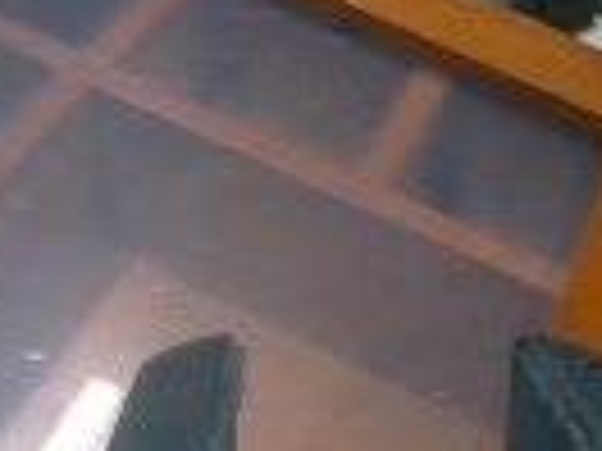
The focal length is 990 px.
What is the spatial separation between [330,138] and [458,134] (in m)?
0.029

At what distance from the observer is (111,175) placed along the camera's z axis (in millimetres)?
200

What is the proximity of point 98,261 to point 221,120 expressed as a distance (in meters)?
0.047

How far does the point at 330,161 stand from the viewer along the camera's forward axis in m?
0.214

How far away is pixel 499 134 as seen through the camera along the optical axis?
0.227 meters

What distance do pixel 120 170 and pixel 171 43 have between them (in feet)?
0.133

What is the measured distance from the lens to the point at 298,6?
0.243m

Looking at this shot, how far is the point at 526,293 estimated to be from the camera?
0.199 metres

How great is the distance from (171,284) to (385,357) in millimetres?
42

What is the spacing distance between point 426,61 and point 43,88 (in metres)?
0.088

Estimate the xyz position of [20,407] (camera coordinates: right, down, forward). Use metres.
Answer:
(-0.047, 0.030, 0.162)

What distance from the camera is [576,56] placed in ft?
0.790

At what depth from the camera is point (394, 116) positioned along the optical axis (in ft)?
0.739

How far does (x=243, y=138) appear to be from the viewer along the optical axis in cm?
21.3

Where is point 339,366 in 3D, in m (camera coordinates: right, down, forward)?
(0.007, 0.026, 0.181)

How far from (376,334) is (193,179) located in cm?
4.9

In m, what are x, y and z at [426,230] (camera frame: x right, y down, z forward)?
(0.026, 0.001, 0.205)

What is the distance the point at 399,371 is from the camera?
0.598 ft
